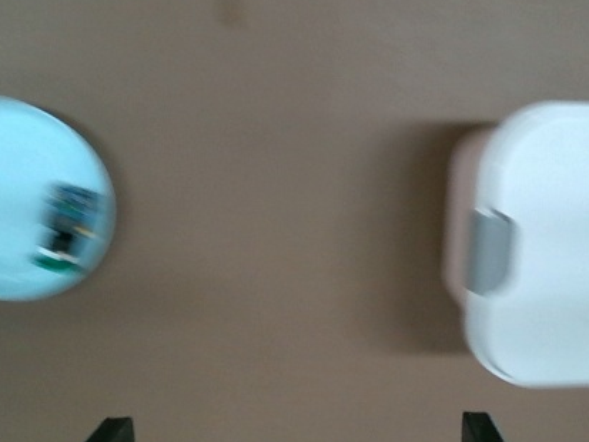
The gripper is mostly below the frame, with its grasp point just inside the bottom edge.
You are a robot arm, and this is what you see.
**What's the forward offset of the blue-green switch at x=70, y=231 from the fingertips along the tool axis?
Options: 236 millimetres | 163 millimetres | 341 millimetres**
341 millimetres

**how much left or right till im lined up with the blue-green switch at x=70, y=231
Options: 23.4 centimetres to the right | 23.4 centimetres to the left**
23.4 centimetres to the left

